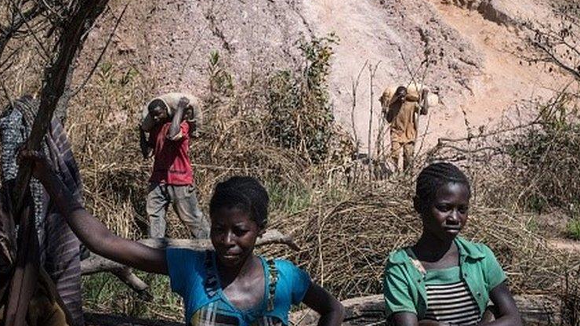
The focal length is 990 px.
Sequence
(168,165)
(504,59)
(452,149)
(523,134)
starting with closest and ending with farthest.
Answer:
(168,165) → (452,149) → (523,134) → (504,59)

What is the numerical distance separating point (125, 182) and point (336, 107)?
6.84m

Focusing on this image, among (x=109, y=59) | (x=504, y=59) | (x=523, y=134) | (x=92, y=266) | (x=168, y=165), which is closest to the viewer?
(x=92, y=266)

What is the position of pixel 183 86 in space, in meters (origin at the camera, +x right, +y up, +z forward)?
(-1.58, 1.13, 14.67)

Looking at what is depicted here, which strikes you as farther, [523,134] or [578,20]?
[578,20]

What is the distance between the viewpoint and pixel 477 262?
2.89 m

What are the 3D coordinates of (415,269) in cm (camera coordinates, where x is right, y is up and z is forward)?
(36, -30, 281)

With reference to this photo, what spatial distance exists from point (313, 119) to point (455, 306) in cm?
822

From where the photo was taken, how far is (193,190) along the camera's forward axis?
7638 millimetres

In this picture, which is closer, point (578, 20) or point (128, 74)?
point (128, 74)

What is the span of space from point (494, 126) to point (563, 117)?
4.06 metres

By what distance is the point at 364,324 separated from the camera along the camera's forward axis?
529 cm

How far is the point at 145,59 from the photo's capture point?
15194 mm

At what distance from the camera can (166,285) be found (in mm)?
5952

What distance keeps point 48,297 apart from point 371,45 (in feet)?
46.2

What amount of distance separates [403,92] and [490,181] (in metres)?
3.98

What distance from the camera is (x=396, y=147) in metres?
10.8

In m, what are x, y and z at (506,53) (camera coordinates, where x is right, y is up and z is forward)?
(3.81, 1.92, 17.41)

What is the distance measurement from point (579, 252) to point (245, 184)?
4.82m

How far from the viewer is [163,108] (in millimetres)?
7738

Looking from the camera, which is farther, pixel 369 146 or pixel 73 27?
pixel 369 146

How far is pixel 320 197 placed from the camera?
24.1ft

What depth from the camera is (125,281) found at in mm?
4748
